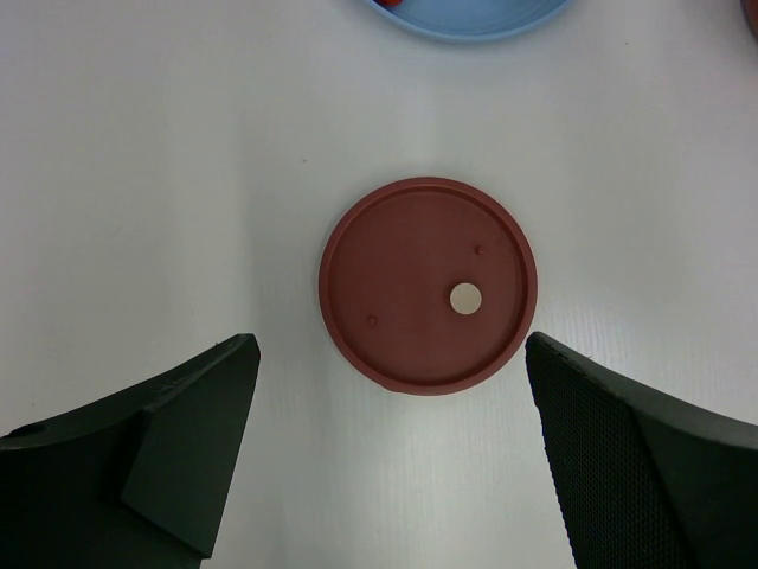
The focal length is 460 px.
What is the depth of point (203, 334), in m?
0.32
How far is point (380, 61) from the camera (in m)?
0.33
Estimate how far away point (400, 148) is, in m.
0.32
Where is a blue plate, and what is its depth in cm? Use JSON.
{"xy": [451, 20], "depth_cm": 32.4}
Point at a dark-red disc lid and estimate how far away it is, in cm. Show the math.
Pixel: (428, 277)
Edge pixels: (319, 286), (535, 286)
Size in pixels = 535 - 319 = 216 px
Real size ≈ 14.5 cm
Distance from the camera = focal length · real size / size in pixels = 460 · 14.5 / 216 = 30.9 cm
